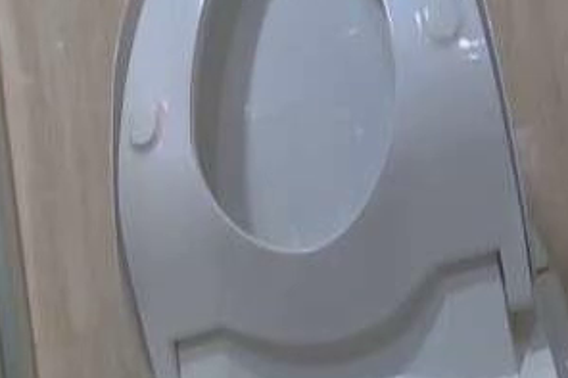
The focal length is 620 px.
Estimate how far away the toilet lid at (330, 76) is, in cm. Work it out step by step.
Actual size ~ 36.3 cm
Edge pixels: (116, 126), (490, 39)
Size in the image = sqrt((490 - 116)**2 + (126 - 39)**2) = 384 px
Depth = focal length * actual size / size in the image = 620 * 36.3 / 384 = 58.6 cm
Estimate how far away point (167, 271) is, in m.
0.568
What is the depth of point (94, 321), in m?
0.951
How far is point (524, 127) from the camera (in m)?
0.833
